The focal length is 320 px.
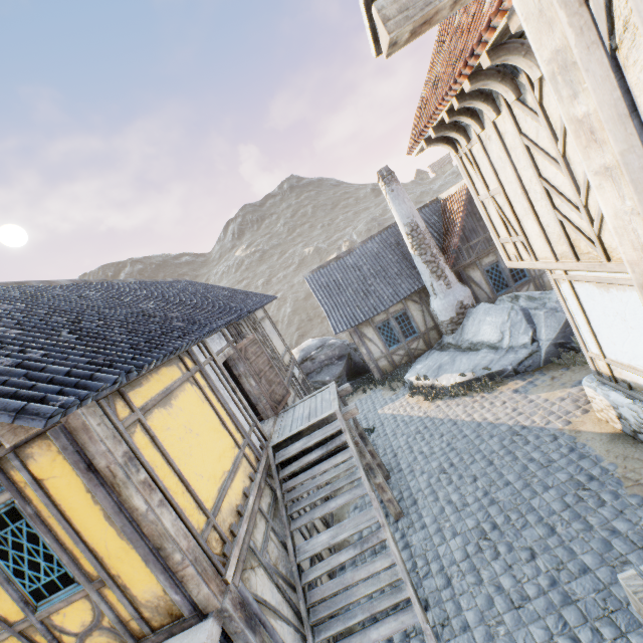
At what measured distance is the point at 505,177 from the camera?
502 centimetres

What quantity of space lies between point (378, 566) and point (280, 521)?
6.41 feet

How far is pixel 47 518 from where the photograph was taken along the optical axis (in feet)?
11.9

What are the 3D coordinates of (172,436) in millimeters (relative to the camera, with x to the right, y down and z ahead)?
(-2141, 1651, 4613)

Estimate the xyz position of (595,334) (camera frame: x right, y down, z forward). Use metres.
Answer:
(5.12, 0.23, 6.02)

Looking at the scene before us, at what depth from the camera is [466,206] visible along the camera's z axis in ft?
43.3

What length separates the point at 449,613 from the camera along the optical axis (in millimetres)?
5227

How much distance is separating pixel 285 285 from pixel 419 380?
54539mm

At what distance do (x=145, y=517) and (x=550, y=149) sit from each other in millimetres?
6452

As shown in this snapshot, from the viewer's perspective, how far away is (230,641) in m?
3.91

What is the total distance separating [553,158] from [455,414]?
7.79m

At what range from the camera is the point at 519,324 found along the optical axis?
10594mm

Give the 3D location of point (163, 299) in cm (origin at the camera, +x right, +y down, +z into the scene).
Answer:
(-421, -57, 855)

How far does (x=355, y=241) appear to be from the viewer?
68.9 m

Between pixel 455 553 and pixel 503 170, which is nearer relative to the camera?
pixel 503 170

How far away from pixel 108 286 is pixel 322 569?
28.5 feet

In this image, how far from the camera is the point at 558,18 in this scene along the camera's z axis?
68.9 inches

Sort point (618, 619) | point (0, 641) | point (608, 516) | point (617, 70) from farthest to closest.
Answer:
point (608, 516), point (618, 619), point (0, 641), point (617, 70)

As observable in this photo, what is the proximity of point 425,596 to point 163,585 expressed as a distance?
4508mm

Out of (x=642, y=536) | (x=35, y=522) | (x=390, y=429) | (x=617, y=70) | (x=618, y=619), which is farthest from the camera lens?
(x=390, y=429)

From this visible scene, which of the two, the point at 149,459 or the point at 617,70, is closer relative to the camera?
the point at 617,70

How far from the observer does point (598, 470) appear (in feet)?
19.8

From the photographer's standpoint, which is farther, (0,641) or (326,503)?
(326,503)
